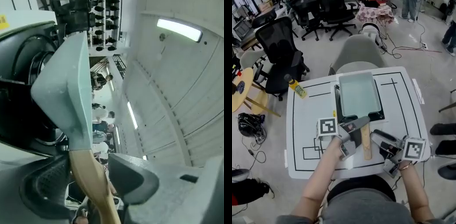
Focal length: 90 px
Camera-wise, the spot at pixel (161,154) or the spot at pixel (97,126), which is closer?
spot at pixel (161,154)
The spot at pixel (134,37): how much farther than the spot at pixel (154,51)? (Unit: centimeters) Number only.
40
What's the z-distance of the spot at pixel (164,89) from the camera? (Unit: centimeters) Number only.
223
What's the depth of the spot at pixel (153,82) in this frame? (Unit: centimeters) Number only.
257
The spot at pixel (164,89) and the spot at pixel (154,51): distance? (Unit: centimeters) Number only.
120
